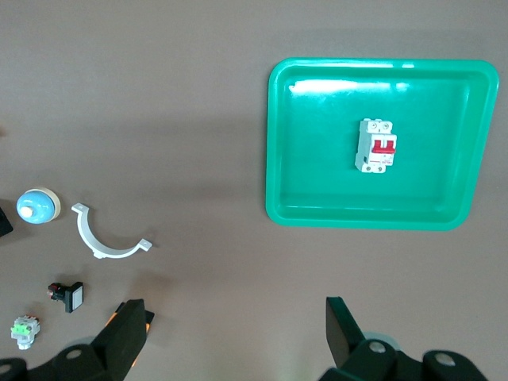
**Question:** Before I pick it up, is the green tray wider than 250 millimetres? Reply YES or NO.
**Answer:** YES.

**Question:** I'd like the distance from the camera to the green tray. In millimetres, please. A rough figure will do. Tell me briefly.
**Answer:** Close to 478 millimetres.

